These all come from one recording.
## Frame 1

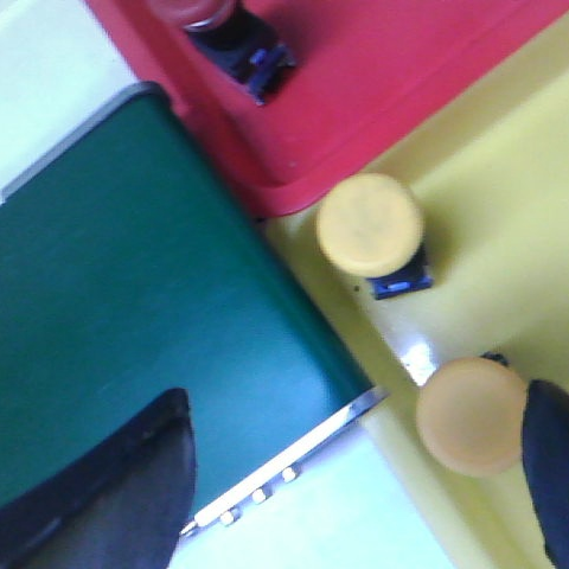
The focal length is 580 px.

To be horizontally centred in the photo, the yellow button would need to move left.
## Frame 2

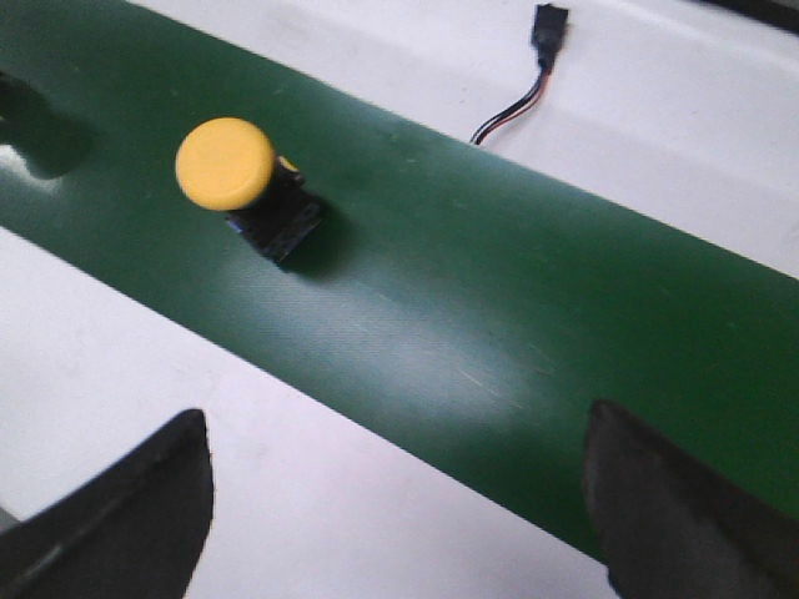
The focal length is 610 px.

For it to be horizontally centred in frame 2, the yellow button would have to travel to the right.
